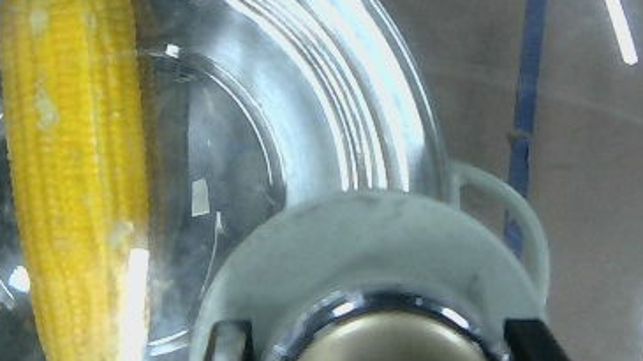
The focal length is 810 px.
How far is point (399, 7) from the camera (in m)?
0.40
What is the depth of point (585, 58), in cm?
39.9
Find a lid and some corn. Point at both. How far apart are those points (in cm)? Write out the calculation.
Lid: at (601, 58), depth: about 39.9 cm
Corn: at (64, 25), depth: about 29.3 cm
Gap in the image plane: about 23.0 cm
Depth gap = 39.9 - 29.3 = 10.6 cm
Distance = sqrt(gap in the image plane^2 + depth gap^2) = sqrt(23.0^2 + 10.6^2) = 25.3 cm
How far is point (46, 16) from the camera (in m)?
0.29
